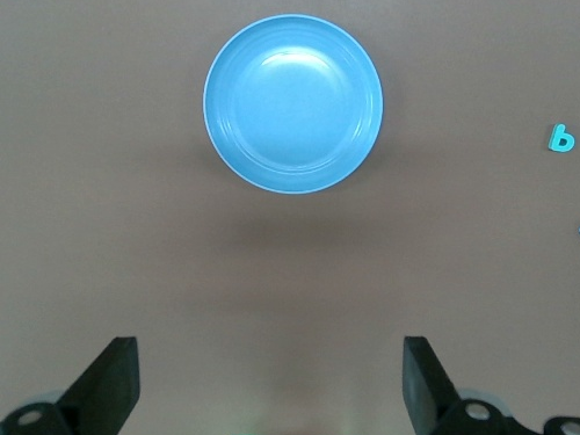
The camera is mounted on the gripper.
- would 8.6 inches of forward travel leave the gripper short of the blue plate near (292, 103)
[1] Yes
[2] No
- 1
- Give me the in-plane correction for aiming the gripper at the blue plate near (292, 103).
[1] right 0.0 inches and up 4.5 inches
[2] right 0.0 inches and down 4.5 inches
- 1
